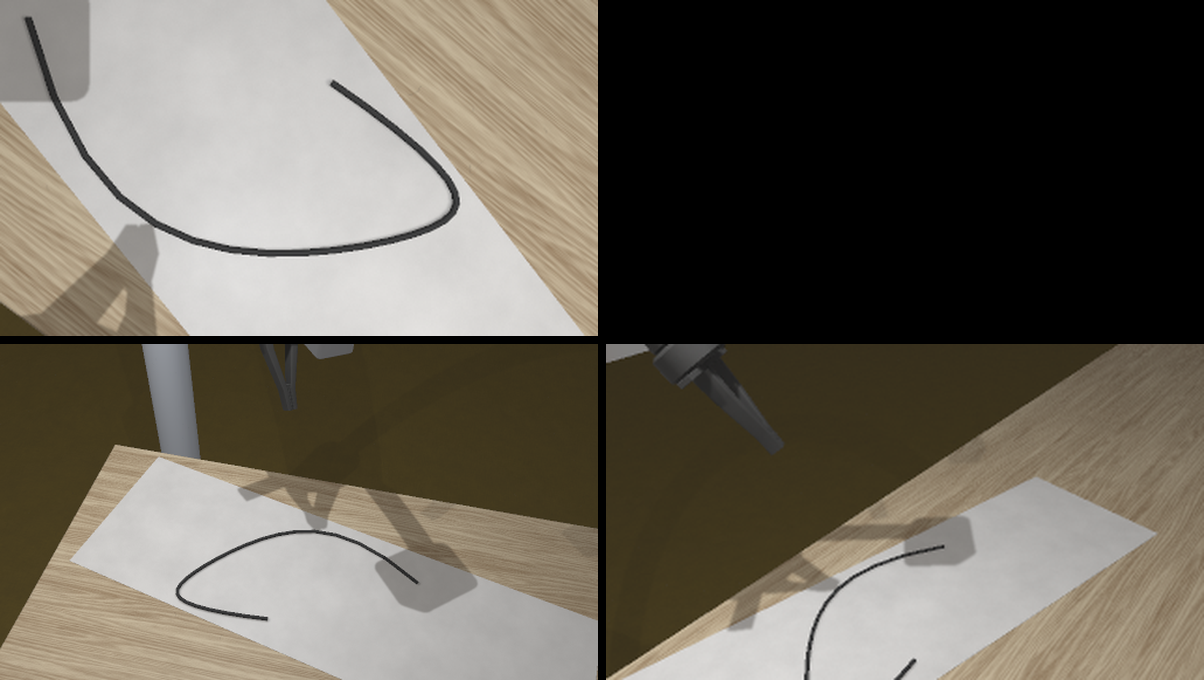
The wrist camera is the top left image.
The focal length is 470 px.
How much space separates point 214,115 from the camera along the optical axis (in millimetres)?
330

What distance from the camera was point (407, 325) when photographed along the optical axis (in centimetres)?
35.3

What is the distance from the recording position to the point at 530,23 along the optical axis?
0.395m

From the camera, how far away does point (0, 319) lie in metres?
1.045

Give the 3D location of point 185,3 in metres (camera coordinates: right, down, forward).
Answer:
(-0.082, -0.116, 0.332)

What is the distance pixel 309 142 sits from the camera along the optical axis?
34.6cm

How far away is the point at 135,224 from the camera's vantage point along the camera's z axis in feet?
1.021

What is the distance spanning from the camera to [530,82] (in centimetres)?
39.1

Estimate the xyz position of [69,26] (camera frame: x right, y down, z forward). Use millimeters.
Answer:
(-159, -98, 311)

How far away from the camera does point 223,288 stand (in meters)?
0.323

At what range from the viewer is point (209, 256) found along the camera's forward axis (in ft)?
1.056
